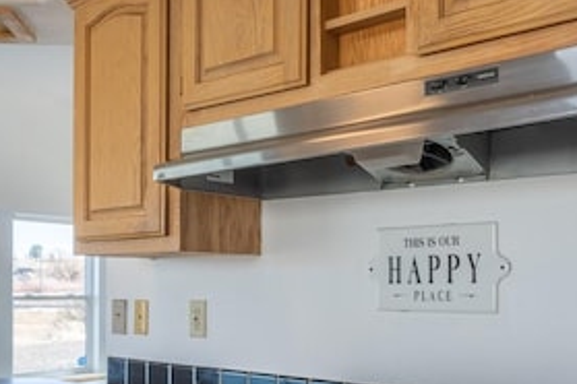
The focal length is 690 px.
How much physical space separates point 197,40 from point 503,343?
1.02 m

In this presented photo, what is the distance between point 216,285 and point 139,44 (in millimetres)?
709

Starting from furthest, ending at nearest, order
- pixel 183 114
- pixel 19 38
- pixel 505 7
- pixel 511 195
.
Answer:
pixel 19 38 → pixel 183 114 → pixel 511 195 → pixel 505 7

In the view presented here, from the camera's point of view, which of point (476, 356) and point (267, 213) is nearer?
point (476, 356)

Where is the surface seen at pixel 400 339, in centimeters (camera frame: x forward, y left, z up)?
(162, -27, -36)

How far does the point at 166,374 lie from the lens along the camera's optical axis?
212 centimetres

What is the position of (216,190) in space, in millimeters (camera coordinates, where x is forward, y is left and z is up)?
(1762, 184, -2)

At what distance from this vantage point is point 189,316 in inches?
82.0

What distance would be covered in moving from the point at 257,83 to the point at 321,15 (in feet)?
0.67

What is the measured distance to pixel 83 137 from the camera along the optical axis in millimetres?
2005

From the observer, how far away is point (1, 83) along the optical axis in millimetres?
4762

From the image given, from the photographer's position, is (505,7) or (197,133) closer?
(505,7)

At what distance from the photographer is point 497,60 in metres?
1.24

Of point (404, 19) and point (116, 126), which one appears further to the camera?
point (116, 126)

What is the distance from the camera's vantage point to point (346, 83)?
1470 mm

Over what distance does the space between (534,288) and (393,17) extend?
64 centimetres

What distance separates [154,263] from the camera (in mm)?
2203

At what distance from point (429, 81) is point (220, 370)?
43.8 inches

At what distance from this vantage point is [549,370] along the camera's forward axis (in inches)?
54.5

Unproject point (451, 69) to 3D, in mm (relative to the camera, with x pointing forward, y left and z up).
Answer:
(1303, -301, 222)

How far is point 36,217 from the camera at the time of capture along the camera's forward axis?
5100mm

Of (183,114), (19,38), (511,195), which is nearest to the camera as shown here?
(511,195)

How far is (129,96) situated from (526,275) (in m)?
1.12
